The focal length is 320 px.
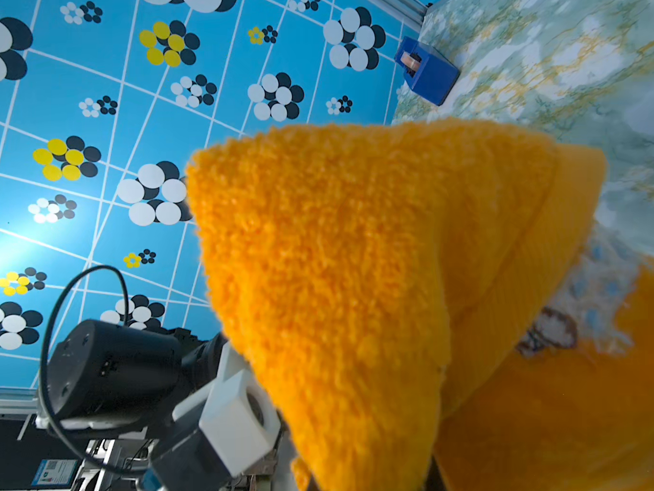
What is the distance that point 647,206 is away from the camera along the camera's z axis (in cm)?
22.6

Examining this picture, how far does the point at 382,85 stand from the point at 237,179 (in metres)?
0.81

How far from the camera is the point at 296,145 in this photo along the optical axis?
2.44 inches

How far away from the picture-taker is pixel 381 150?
60 millimetres

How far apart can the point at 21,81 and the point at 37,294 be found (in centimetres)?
39.2

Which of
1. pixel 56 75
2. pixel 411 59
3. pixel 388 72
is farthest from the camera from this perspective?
pixel 388 72

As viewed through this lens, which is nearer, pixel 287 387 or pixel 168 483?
pixel 287 387

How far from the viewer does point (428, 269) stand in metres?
0.05

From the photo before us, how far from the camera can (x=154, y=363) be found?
0.25 m

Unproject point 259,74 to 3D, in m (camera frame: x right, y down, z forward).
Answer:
(-0.144, -0.351, 0.712)

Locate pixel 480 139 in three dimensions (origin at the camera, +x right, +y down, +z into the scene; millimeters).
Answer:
(32, -20, 62)

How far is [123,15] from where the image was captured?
0.63 meters

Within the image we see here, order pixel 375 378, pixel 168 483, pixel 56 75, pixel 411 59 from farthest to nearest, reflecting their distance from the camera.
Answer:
pixel 56 75 > pixel 411 59 > pixel 168 483 > pixel 375 378

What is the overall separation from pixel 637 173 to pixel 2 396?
1144 mm

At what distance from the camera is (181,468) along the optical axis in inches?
5.91

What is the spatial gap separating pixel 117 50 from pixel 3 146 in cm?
26.7

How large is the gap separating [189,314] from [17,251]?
0.34m

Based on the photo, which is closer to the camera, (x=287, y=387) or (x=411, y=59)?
(x=287, y=387)

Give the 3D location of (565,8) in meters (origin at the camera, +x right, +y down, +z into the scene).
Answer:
(0.277, -0.257, 0.336)

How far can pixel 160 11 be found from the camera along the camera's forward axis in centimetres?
64.1

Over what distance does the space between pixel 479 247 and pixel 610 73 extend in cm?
35.3

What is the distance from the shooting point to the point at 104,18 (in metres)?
0.63

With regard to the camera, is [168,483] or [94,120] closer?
[168,483]
